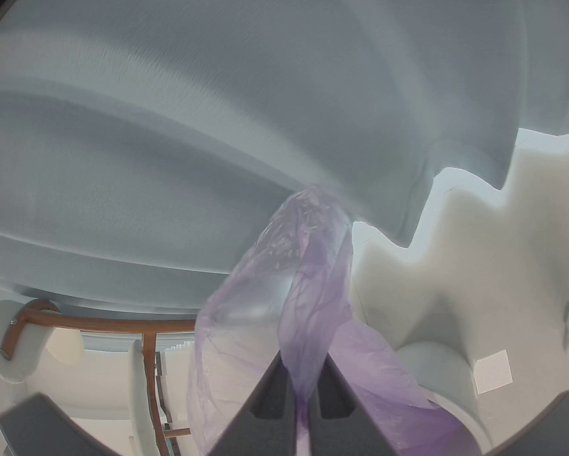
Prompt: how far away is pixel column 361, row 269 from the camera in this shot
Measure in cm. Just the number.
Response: 42.8

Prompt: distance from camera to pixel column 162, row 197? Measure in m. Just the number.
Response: 0.211

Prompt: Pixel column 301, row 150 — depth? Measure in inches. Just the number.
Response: 5.1

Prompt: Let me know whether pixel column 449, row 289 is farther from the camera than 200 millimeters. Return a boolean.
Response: True

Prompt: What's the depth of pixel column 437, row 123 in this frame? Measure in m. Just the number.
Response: 0.202

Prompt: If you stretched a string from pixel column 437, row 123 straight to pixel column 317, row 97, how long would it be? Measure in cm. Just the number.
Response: 21.0

